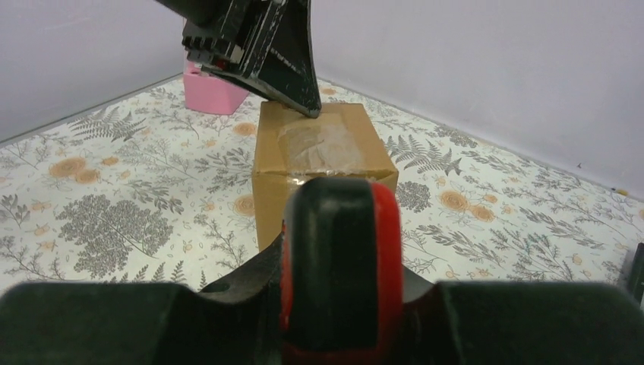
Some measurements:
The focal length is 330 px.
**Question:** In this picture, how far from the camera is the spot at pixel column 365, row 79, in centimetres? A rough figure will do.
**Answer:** 70 cm

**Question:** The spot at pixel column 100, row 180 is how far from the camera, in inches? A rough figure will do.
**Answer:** 18 in

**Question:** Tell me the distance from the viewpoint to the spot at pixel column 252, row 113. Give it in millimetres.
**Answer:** 606 mm

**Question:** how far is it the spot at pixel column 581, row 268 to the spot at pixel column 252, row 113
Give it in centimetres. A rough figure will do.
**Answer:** 55 cm

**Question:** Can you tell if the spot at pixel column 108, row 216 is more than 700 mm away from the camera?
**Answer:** no

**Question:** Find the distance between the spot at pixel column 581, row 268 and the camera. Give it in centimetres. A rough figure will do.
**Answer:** 40 cm

